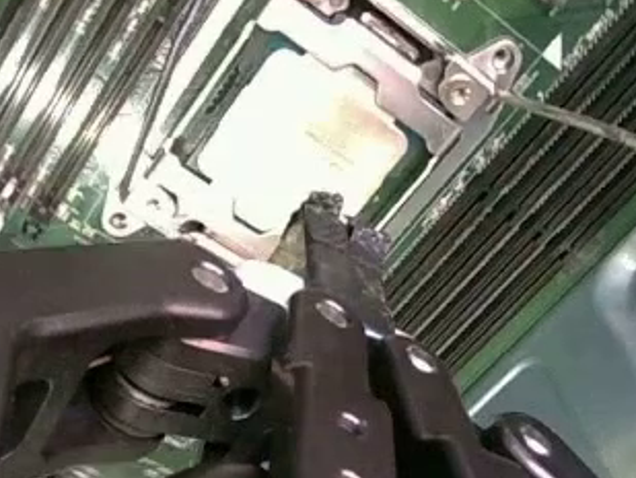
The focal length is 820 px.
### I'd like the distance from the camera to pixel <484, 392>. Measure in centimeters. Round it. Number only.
25

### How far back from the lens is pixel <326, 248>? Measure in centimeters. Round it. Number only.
15

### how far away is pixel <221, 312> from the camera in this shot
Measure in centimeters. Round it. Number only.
11

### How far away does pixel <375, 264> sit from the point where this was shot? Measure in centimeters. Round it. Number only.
15

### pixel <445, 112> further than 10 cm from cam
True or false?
true

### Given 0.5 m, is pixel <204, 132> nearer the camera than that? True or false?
true

